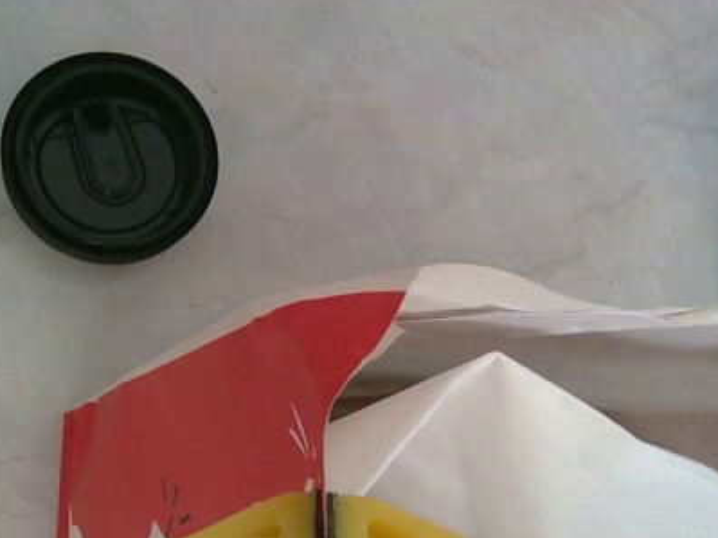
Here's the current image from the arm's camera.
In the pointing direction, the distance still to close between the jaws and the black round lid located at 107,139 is 240 mm.
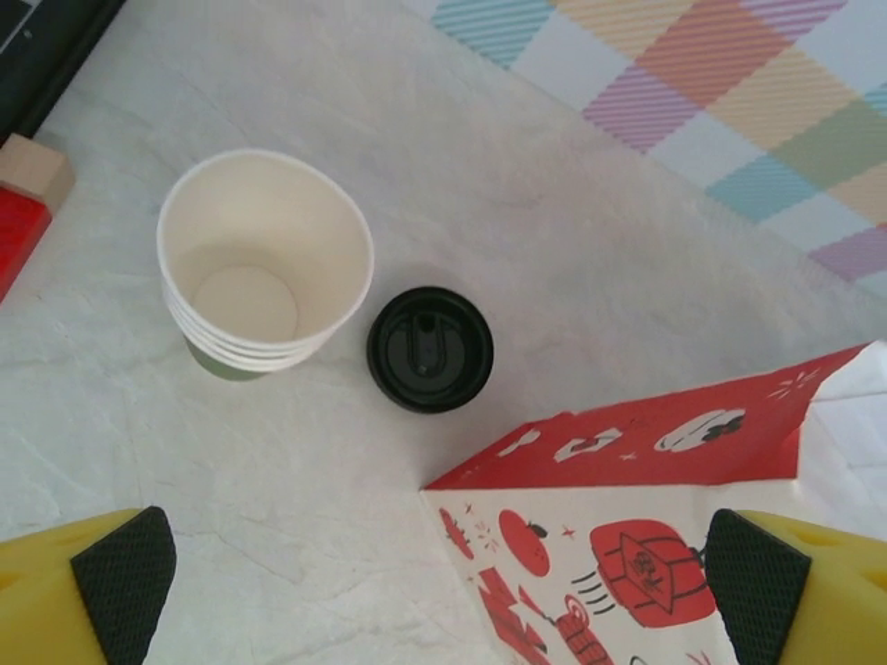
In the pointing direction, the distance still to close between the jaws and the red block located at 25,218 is 243 mm.
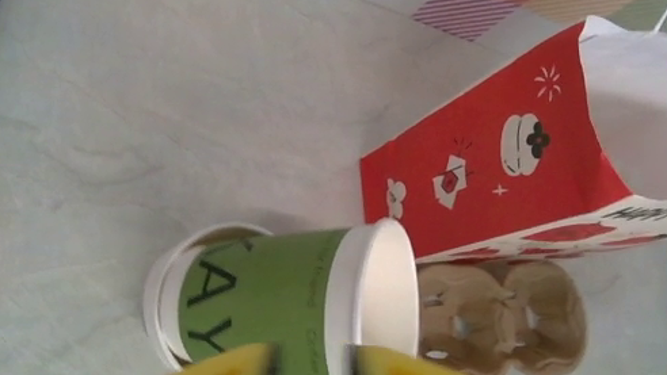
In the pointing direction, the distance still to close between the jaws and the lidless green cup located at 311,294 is 102 mm.
